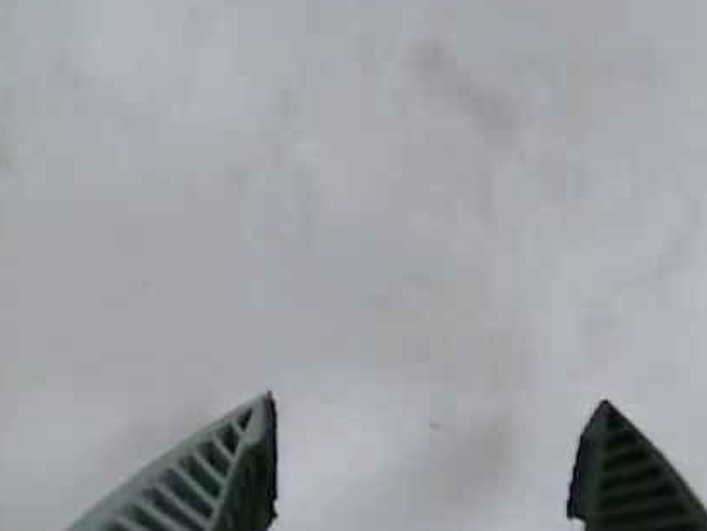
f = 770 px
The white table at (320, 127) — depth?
About 128 millimetres from the camera.
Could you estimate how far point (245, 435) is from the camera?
Estimated at 109 millimetres.
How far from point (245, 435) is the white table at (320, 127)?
Straight line: 52 millimetres.
